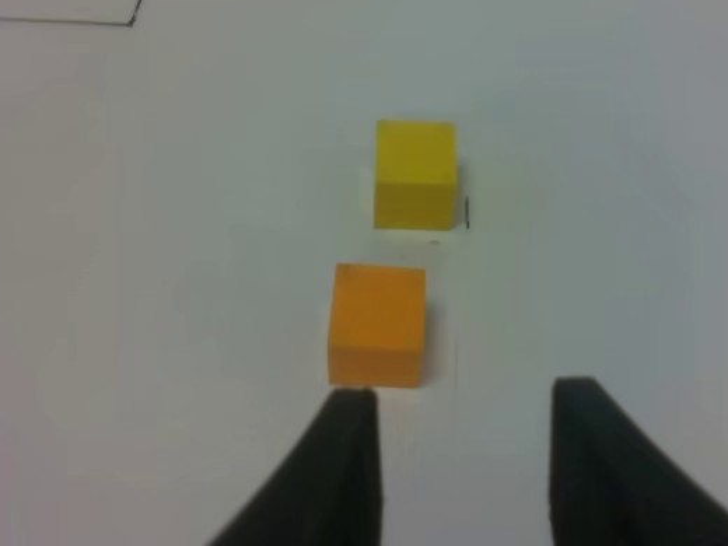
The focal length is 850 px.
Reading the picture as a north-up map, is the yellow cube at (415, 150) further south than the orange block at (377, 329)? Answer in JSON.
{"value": "no"}

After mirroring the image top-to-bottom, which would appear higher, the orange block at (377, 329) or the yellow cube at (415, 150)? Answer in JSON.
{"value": "the orange block"}

